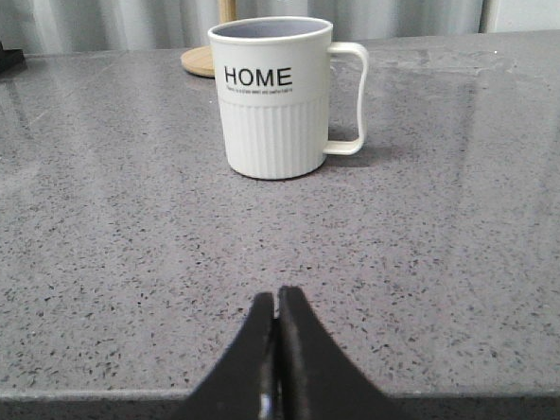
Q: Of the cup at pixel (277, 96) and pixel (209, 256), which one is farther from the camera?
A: the cup at pixel (277, 96)
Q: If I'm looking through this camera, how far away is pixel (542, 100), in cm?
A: 45.2 cm
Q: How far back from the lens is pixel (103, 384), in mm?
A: 188 mm
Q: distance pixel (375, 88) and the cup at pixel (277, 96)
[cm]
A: 24.5 cm
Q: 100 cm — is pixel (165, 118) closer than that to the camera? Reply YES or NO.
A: YES
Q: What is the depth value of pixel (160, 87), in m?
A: 0.541 m
